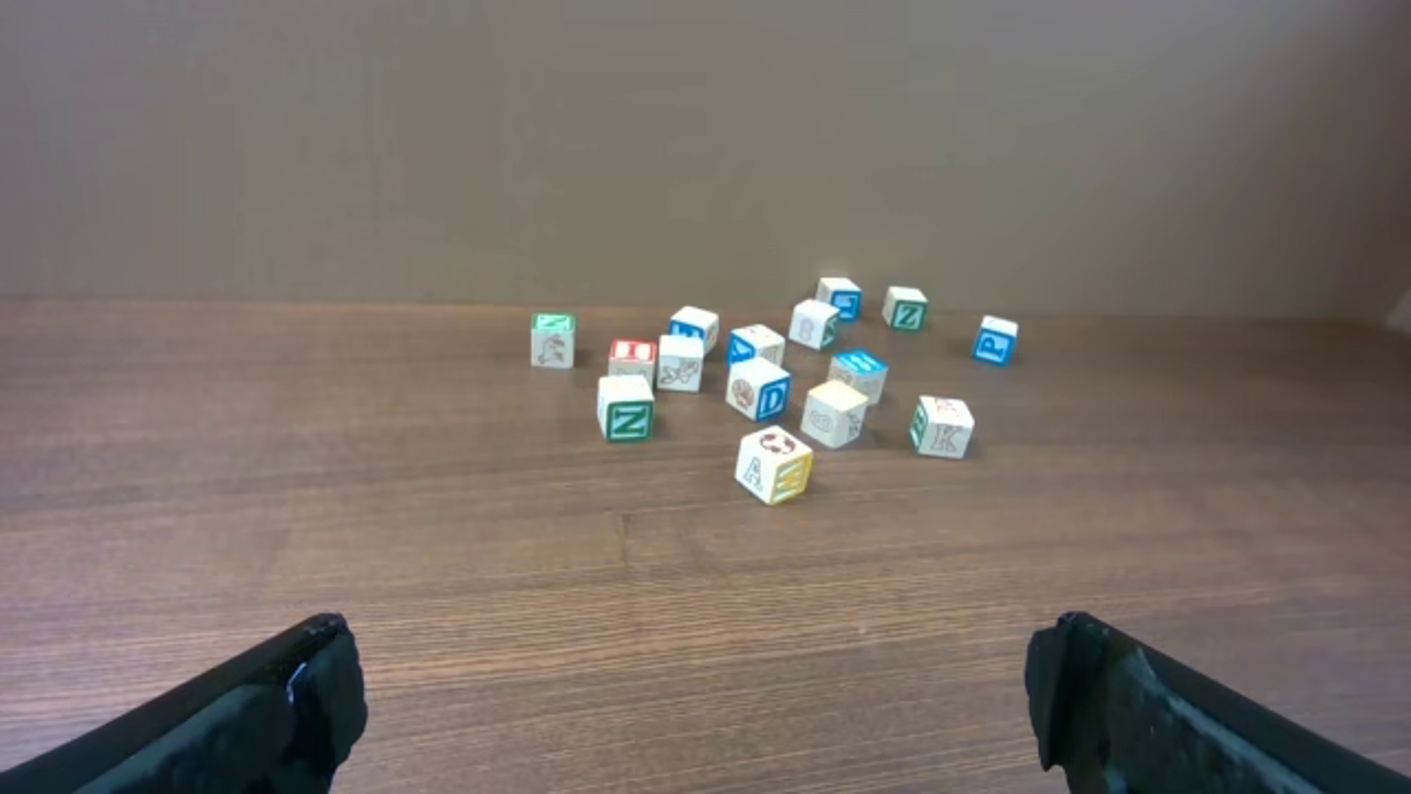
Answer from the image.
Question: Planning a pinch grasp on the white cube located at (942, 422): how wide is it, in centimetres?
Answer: ~3.7 cm

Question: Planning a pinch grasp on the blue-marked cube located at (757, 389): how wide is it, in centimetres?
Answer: ~4.2 cm

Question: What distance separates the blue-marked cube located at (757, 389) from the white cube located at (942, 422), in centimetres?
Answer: ~12.0 cm

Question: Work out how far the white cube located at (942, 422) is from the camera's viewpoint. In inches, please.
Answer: ~18.0 in

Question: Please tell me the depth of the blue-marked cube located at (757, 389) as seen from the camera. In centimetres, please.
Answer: ~47.3 cm

